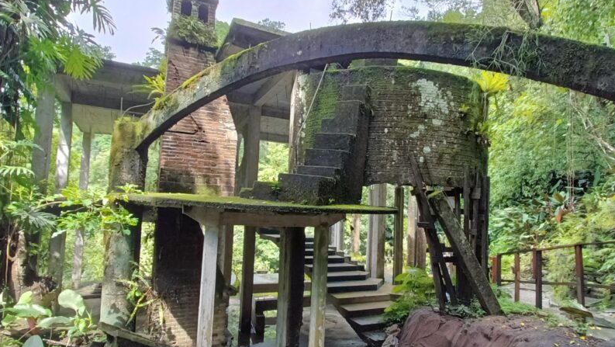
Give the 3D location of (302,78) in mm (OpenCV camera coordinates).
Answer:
(-62, -1374, 5225)

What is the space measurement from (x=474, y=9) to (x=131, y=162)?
5808 millimetres

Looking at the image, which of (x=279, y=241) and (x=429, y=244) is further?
(x=279, y=241)

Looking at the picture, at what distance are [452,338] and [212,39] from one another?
564cm

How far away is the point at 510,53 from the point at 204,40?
4707 mm

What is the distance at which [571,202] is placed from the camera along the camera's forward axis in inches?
324

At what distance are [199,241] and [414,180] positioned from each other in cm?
340

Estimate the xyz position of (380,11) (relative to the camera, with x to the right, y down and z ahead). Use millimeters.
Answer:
(1710, -3761, 8439)

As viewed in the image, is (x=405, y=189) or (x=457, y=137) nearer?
(x=457, y=137)

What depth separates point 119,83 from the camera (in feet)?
23.6

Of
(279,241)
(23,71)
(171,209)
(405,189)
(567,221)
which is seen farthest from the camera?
(405,189)

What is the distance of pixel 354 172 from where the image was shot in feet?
14.8

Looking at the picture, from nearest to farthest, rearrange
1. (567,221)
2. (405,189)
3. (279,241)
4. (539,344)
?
(539,344)
(279,241)
(567,221)
(405,189)

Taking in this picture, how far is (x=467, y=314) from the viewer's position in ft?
14.7

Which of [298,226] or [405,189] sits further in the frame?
[405,189]

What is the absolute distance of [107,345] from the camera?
14.2 feet

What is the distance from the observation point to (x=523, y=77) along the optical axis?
2.48 metres

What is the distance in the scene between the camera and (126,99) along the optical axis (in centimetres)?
811

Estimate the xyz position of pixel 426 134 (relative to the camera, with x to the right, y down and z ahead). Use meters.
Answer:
(1.64, -0.52, 4.85)

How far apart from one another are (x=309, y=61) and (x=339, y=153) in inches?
45.2

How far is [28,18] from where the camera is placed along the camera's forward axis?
390cm

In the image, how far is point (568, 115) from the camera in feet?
18.8

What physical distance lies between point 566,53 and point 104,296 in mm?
5944
